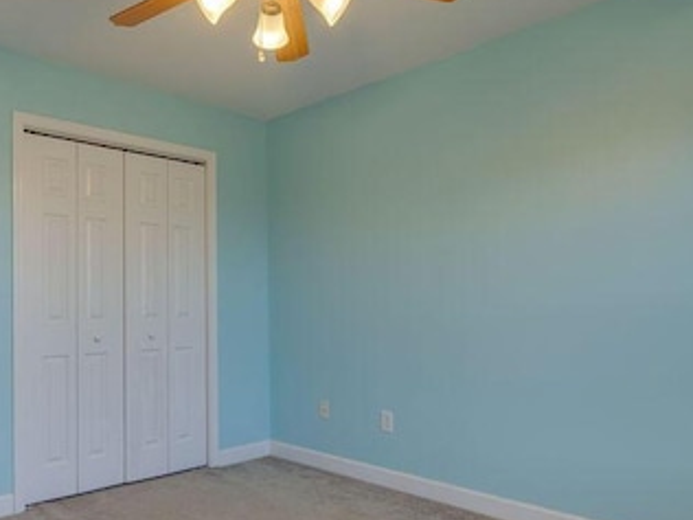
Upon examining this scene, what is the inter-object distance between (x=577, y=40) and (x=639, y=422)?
5.79 feet

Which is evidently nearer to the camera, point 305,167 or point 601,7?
point 601,7

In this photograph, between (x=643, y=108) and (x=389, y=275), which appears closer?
(x=643, y=108)

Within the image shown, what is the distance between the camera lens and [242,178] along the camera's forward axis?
4461 millimetres

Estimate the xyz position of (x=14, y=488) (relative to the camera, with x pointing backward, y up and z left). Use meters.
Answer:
(-3.06, -1.22, 1.77)

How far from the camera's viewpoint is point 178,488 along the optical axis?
11.8 ft

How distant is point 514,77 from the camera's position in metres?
3.37

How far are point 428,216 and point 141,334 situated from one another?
1.90 meters

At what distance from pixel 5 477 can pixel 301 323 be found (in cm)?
208

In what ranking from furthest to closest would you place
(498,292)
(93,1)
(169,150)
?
(169,150)
(498,292)
(93,1)

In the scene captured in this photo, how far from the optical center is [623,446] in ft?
9.65

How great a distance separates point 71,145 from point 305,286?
5.78 feet

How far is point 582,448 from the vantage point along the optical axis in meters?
3.06

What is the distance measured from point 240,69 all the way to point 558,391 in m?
2.42

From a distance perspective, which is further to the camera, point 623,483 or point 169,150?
point 169,150

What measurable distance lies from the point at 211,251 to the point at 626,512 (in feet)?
9.15

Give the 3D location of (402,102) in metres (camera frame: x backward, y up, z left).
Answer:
(-3.84, 0.93, -0.30)

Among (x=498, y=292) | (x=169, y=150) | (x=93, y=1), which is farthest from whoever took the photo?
(x=169, y=150)

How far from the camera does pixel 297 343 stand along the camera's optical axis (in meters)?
4.35

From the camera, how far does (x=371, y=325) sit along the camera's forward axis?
3923 millimetres

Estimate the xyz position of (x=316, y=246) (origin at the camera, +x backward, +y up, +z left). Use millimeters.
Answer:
(-4260, 83, 224)

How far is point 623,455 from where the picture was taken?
294 cm

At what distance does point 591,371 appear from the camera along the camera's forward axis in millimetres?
3059
